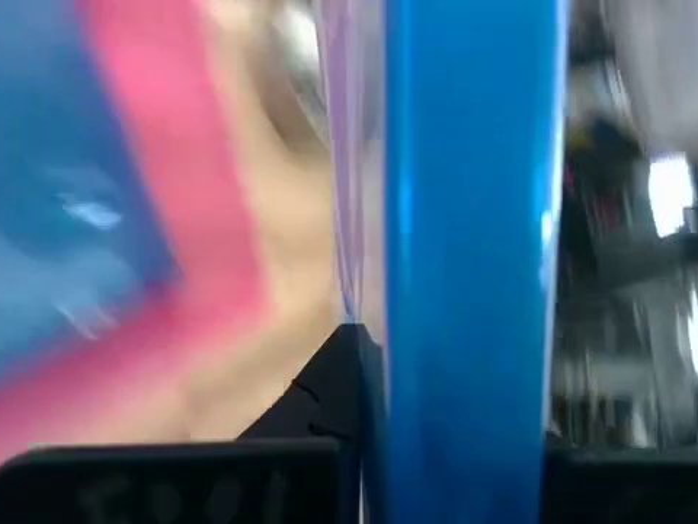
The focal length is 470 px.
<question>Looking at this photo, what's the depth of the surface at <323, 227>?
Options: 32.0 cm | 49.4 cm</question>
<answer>49.4 cm</answer>
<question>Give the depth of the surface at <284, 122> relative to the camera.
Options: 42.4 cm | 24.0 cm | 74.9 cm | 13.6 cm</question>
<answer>42.4 cm</answer>
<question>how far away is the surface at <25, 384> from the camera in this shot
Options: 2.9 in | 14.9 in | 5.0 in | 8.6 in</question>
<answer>8.6 in</answer>
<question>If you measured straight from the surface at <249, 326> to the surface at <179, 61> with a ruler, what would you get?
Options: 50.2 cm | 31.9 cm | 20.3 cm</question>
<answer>20.3 cm</answer>
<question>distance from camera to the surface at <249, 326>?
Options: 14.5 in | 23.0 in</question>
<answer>14.5 in</answer>
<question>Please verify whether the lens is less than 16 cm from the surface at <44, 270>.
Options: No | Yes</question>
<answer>No</answer>
